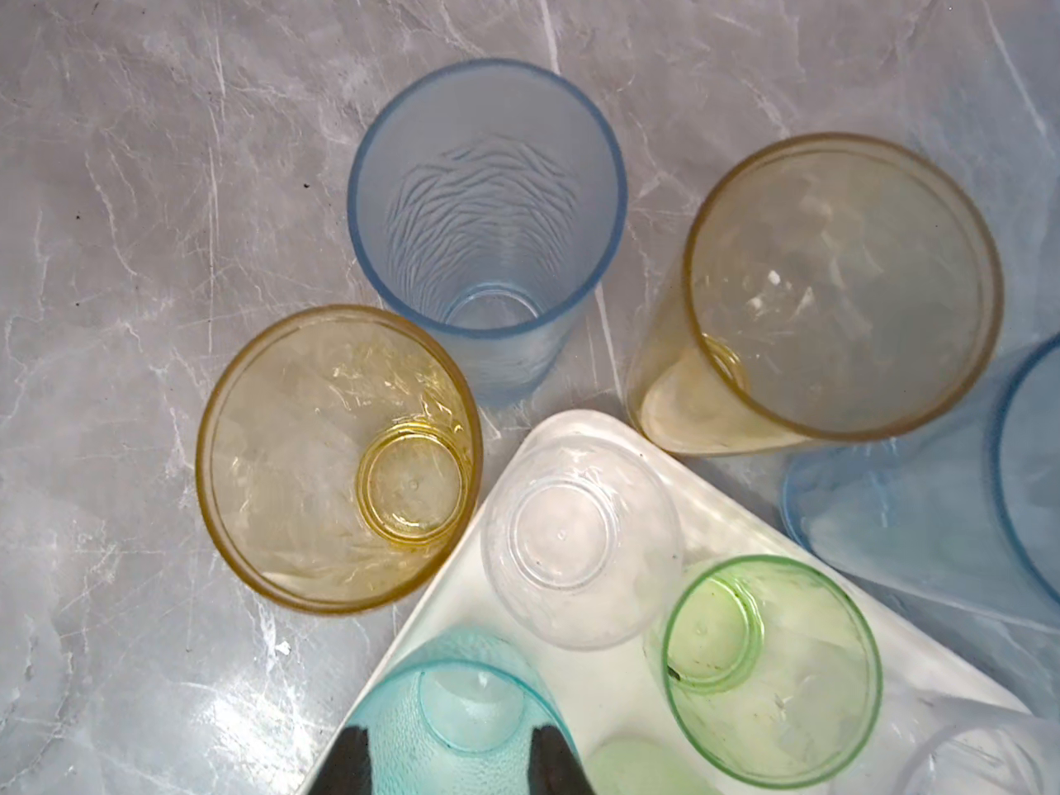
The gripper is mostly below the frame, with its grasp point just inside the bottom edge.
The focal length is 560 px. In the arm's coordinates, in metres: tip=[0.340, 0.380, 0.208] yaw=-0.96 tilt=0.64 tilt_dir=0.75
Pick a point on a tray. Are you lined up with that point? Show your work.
Tray: at (601, 713)
Spot straight below the gripper: (478, 657)
Offset right in the picture ≈ 0.052 m
Offset up in the picture ≈ -0.046 m
Picture right, in the arm's axes = (cos(yaw), sin(yaw)) = (cos(-0.96), sin(-0.96)) = (0.574, -0.819)
Picture up, in the arm's axes = (-sin(yaw), cos(yaw)) = (0.819, 0.574)
Move = offset right × picture right + offset up × picture up = 0.052 × (0.574, -0.819) + (-0.046) × (0.819, 0.574) = (-0.008, -0.069) m
New position = tip + move = (0.340, 0.380) + (-0.008, -0.069) = (0.332, 0.311) m
Distance to move = √((-0.008)² + (-0.069)²) = 0.069 m
Lined up (within 0.02 m)? 0.069 ≥ 0.02, so no
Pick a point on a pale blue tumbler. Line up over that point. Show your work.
Pale blue tumbler: at (991, 483)
Spot straight below the gripper: (478, 657)
Offset right in the picture ≈ 0.132 m
Offset up in the picture ≈ 0.046 m
Picture right, in the arm's axes = (cos(yaw), sin(yaw)) = (cos(-0.96), sin(-0.96)) = (0.574, -0.819)
Picture up, in the arm's axes = (-sin(yaw), cos(yaw)) = (0.819, 0.574)
Move = offset right × picture right + offset up × picture up = 0.132 × (0.574, -0.819) + 0.046 × (0.819, 0.574) = (0.113, -0.082) m
New position = tip + move = (0.340, 0.380) + (0.113, -0.082) = (0.453, 0.298) m
Distance to move = √(0.113² + (-0.082)²) = 0.140 m
Lined up before moving (within 0.02 m)? 0.140 ≥ 0.02, so no
